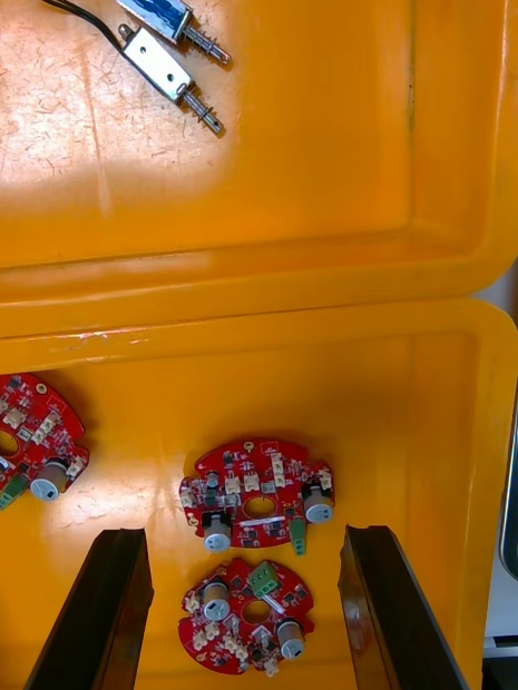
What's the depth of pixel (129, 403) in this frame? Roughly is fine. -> around 25 cm
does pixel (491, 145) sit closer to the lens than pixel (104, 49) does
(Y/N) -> Y
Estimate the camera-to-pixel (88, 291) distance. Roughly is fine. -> around 17 cm
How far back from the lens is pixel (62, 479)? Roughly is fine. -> around 24 cm
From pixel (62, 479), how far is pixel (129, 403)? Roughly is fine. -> around 6 cm
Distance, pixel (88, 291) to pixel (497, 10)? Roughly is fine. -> around 17 cm
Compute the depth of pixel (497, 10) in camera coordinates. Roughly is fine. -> around 14 cm
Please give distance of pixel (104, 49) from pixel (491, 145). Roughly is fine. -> around 17 cm
